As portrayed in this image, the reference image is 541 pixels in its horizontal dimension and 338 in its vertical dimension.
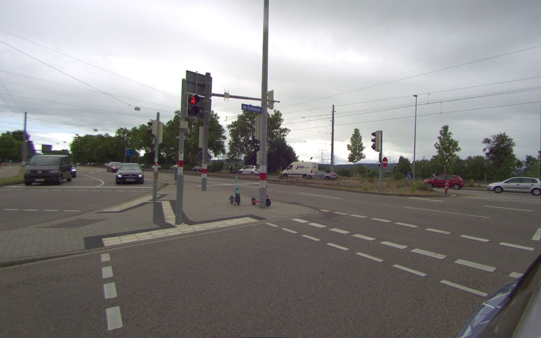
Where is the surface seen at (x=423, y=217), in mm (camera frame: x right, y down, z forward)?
(4621, 1456, 8253)

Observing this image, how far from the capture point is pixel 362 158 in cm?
4550

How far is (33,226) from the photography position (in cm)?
697

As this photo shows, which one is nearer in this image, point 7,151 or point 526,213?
point 526,213

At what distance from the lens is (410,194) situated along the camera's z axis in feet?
47.1

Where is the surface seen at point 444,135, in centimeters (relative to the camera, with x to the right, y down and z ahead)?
(2430, -404, 3836)

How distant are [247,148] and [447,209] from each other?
2020 inches

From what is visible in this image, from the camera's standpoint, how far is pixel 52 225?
696 centimetres

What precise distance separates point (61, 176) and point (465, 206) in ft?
76.6

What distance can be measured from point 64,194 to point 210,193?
705 cm

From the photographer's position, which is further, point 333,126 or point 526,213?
point 333,126

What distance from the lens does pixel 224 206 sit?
1018cm

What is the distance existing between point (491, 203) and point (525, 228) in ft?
19.5

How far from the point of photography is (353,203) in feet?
36.6

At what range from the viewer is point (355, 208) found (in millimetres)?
10030

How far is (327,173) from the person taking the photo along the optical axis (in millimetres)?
34941

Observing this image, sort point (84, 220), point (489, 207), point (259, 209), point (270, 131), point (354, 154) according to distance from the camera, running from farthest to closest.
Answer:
point (270, 131) → point (354, 154) → point (489, 207) → point (259, 209) → point (84, 220)

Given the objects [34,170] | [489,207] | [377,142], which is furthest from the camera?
[34,170]

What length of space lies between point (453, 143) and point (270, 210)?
3792 cm

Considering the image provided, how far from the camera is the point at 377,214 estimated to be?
8.58 m

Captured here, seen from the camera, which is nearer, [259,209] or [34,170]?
[259,209]

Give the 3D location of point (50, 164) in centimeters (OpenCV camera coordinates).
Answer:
(-1455, -9, 1884)

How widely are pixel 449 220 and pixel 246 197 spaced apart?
7637 millimetres
